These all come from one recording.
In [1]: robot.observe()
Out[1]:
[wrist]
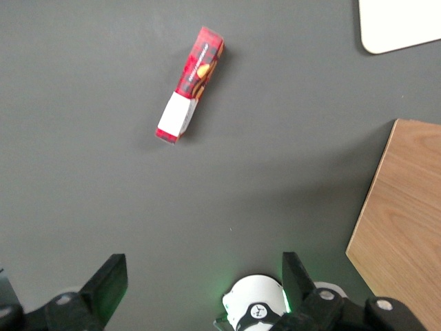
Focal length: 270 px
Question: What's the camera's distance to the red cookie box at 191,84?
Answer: The red cookie box at 191,84 appears at a camera distance of 47.5 centimetres.

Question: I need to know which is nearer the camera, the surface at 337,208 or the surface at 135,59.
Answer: Of the surface at 337,208 and the surface at 135,59, the camera is closer to the surface at 135,59.

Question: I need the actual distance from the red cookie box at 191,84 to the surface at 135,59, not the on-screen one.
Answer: The distance of the red cookie box at 191,84 from the surface at 135,59 is about 16.9 centimetres.

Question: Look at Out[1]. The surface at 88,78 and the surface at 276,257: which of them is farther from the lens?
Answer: Between the surface at 88,78 and the surface at 276,257, the one lying at greater depth is the surface at 276,257.

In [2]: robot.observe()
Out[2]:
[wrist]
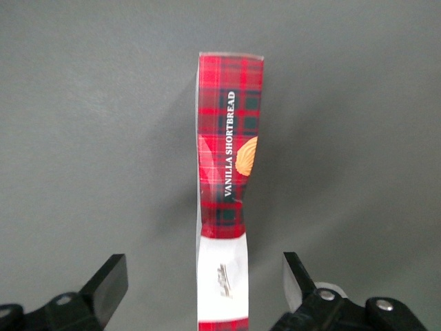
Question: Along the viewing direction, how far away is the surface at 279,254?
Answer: The surface at 279,254 sits 31.6 centimetres from the camera.

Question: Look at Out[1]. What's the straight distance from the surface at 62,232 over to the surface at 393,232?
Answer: The distance from the surface at 62,232 to the surface at 393,232 is 75.9 centimetres.

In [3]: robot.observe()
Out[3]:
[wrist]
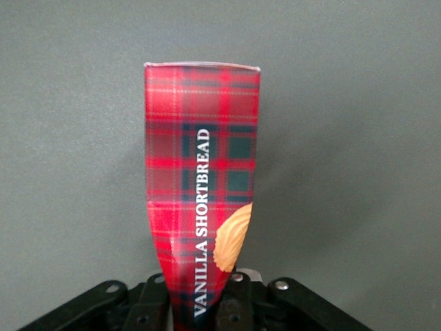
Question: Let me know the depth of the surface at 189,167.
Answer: The depth of the surface at 189,167 is 9.2 centimetres.

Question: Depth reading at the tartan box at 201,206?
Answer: Measured from the camera, the tartan box at 201,206 is 9.5 centimetres away.

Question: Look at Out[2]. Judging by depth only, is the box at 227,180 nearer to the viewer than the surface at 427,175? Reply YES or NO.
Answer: YES

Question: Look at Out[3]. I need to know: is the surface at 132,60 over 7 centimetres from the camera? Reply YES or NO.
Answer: YES

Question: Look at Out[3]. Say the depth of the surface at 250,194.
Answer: The surface at 250,194 is at a depth of 9.6 centimetres.

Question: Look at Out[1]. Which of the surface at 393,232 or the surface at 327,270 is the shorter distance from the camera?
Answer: Comparing how far the surface at 393,232 and the surface at 327,270 are from the camera, the nearer is the surface at 393,232.

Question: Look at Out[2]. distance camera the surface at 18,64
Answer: The depth at the surface at 18,64 is 23.5 centimetres.

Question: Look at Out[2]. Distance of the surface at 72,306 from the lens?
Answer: The estimated depth of the surface at 72,306 from the camera is 10.0 centimetres.

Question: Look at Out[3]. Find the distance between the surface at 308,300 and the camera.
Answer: Judging by eye, the surface at 308,300 is 9.8 centimetres from the camera.

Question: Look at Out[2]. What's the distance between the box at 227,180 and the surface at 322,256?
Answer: As the crow flies, the box at 227,180 to the surface at 322,256 is 20.9 centimetres.

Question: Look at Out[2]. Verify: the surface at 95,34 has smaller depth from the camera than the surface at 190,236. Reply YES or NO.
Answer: YES

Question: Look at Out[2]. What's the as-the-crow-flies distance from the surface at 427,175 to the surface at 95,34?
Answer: The Euclidean distance from the surface at 427,175 to the surface at 95,34 measures 39.0 centimetres.

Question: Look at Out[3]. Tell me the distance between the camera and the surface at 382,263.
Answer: Relative to the camera, the surface at 382,263 sits at a depth of 22.6 centimetres.

